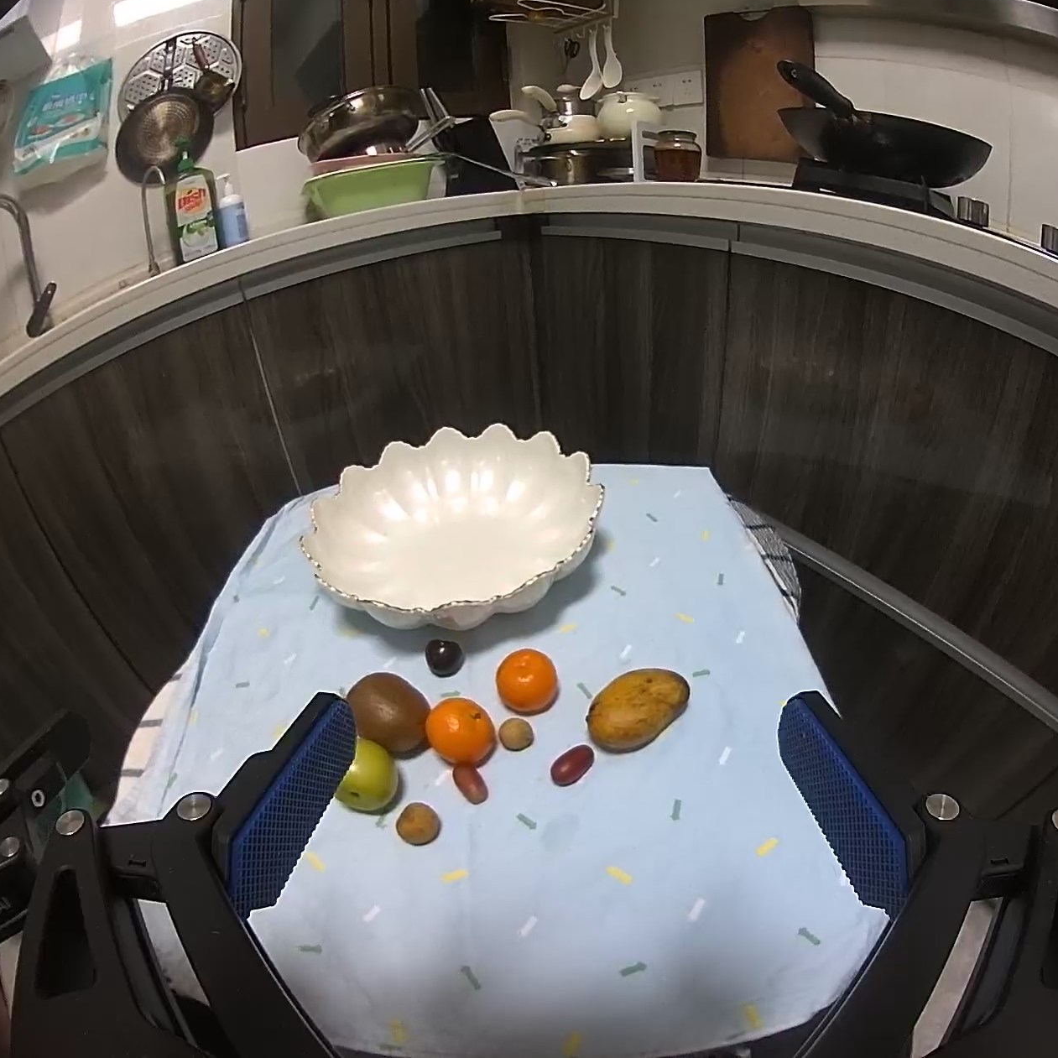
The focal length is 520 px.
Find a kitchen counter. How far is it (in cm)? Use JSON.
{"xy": [643, 202], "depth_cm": 50.1}
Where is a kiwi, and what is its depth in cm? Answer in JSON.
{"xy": [388, 711], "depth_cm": 31.5}
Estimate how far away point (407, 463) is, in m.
0.55
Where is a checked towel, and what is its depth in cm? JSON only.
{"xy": [769, 545], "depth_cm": 49.5}
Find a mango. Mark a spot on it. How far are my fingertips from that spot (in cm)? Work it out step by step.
Where the fingertips would meet: pixel (571, 688), depth: about 12.9 cm
Mango: pixel (638, 709), depth: about 32.0 cm
Ahead = object depth - fingertip depth = 32.0 - 12.9 = 19.1 cm
Right of the fingertips: about 4.5 cm
Down from the fingertips: about 6.9 cm
Total distance = sqrt(ahead^2 + right^2 + down^2) = sqrt(19.1^2 + 4.5^2 + 6.9^2) = 20.8 cm
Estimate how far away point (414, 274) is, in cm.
63.8
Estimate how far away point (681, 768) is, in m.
0.32
